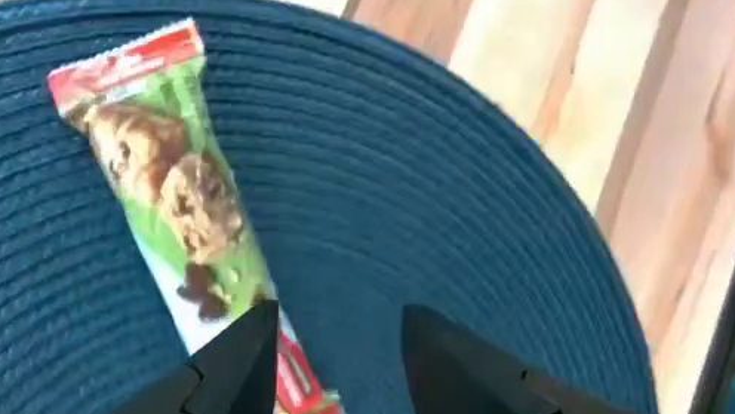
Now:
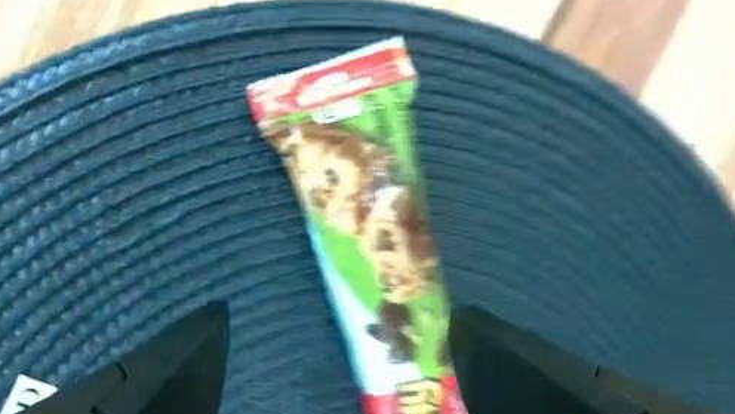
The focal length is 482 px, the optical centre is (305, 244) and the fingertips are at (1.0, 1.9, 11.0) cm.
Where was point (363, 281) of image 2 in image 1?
[169, 246]
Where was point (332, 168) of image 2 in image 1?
[124, 142]
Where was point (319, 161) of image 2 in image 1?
[112, 136]
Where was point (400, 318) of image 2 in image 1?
[207, 278]
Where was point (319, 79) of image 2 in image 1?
[114, 62]
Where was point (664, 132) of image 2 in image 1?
[472, 92]
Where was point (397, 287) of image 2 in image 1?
[200, 248]
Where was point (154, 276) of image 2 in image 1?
out of view
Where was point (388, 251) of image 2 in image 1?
[187, 215]
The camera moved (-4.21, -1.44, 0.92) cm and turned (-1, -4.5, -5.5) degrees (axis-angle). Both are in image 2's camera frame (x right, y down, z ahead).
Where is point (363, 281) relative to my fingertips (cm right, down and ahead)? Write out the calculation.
In image 1: (169, 246)
Lens distortion: small
Without the rotation = (169, 246) rotated by (1, 4.5, 5.5) degrees = (210, 227)
Shift in x = 210 - 363 = -153 px
Pixels from centre = 210 - 305 = -95 px
Depth = (focal length · move right - pixels from centre · move ahead) / shift = (482 · (-4.21) - (-95) · 0.92) / (-153) = (-2029.22 - (-87.4)) / (-153) = -1941.82 / (-153) = 12.7 cm
Right of the camera = (x - centre x) · depth / focal length = (363 - 305) · 12.7 / 482 = 1.5 cm
Down from the camera = (y - centre y) · depth / focal length = (281 - 244) · 12.7 / 482 = 1.0 cm
From the fingertips = (right, down, depth) - fingertips = (1.5, 1.0, 12.7) - (1.0, 1.9, 11.0) = (0.5, -0.9, 1.7) cm
Would the fingertips close on that exact spot? no
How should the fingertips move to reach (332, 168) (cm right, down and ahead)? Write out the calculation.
In image 1: (124, 142)
Lens distortion: small
Without the rotation = (124, 142) rotated by (1, 4.5, 5.5) degrees = (176, 121)
Shift in x = 176 - 332 = -156 px
Pixels from centre = 176 - 305 = -129 px
Depth = (focal length · move right - pixels from centre · move ahead) / shift = (482 · (-4.21) - (-129) · 0.92) / (-156) = (-2029.22 - (-118.68)) / (-156) = -1910.54 / (-156) = 12.2 cm
Right of the camera = (x - centre x) · depth / focal length = (332 - 305) · 12.2 / 482 = 0.7 cm
Down from the camera = (y - centre y) · depth / focal length = (168 - 244) · 12.2 / 482 = -1.9 cm
From the fingertips = (right, down, depth) - fingertips = (0.7, -1.9, 12.2) - (1.0, 1.9, 11.0) = (-0.3, -3.8, 1.2) cm
Would the fingertips close on that exact spot? no
